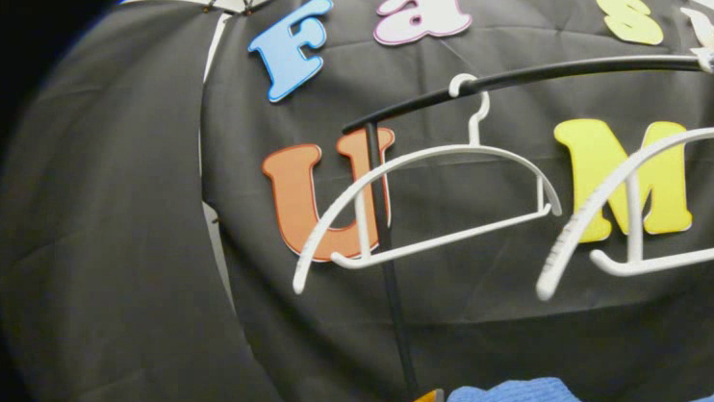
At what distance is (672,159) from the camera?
1.273ft

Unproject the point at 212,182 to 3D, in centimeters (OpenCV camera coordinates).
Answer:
(-36.1, -6.8, 70.1)

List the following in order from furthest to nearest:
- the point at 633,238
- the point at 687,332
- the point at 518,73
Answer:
the point at 687,332 → the point at 518,73 → the point at 633,238

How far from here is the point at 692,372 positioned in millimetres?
297

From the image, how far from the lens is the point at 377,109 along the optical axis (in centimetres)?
61.9

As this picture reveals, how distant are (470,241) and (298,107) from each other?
1.643 feet

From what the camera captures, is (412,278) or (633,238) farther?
(412,278)

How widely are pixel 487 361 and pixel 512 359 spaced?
56 millimetres

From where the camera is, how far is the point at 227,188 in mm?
694

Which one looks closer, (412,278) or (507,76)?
(507,76)

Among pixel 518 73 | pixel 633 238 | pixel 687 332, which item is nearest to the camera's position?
pixel 633 238

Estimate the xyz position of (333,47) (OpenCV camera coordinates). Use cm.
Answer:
(-8.7, -41.1, 64.9)

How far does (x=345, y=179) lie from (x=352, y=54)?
330 millimetres

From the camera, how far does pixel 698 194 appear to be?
0.359 metres

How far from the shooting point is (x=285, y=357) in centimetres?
68.3

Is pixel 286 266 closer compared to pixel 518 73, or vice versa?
pixel 518 73

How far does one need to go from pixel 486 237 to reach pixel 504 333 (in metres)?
0.232

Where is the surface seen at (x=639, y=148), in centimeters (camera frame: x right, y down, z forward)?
(55.6, -16.6, 43.3)

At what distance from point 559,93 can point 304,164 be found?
54.9cm

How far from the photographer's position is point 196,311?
571 millimetres

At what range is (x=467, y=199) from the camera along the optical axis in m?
0.554

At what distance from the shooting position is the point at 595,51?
46.4 cm
